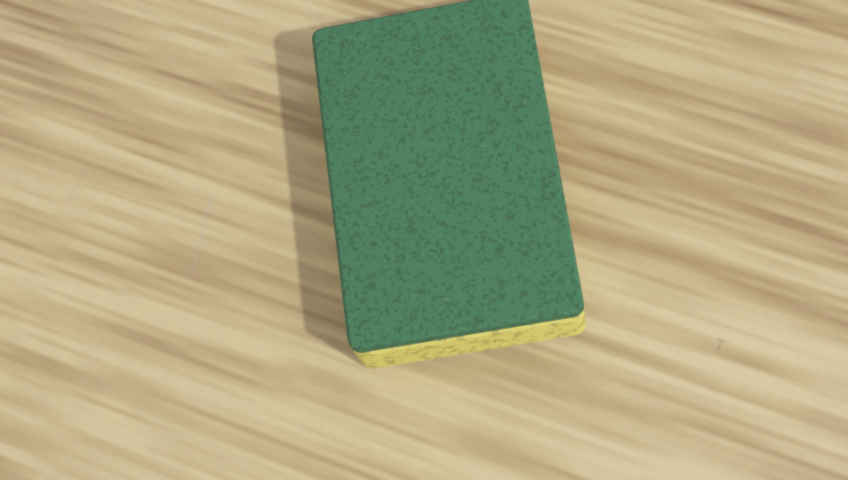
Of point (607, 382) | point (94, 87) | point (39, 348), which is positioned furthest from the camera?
point (94, 87)

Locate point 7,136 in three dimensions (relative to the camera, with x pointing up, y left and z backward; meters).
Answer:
(0.033, 0.132, -0.433)

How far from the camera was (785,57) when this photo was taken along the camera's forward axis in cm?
40.6

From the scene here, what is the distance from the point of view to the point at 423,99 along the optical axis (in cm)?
39.1

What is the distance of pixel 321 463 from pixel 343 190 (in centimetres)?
7.7

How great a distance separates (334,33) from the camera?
0.402 m

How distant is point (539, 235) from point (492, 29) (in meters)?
0.065

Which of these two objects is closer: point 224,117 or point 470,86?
point 470,86

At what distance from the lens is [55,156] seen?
1.406 ft

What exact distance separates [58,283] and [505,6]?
0.158 metres

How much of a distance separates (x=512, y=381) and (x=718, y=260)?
0.224ft

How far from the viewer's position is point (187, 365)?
0.399 metres

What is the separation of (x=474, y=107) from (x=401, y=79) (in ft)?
0.077

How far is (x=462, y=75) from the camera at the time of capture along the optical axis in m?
0.391

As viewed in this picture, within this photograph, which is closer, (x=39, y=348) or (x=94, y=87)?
(x=39, y=348)

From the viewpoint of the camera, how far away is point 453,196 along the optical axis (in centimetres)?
37.9

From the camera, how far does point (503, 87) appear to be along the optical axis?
388mm

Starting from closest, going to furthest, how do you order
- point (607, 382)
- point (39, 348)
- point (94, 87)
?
point (607, 382), point (39, 348), point (94, 87)

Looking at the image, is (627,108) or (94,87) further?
(94,87)

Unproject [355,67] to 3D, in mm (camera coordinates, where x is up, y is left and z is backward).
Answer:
(50, 20, -397)

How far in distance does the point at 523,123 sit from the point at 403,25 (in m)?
0.048

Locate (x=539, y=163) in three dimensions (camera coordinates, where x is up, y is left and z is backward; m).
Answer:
(0.021, -0.032, -0.379)

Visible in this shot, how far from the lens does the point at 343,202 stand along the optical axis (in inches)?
15.08
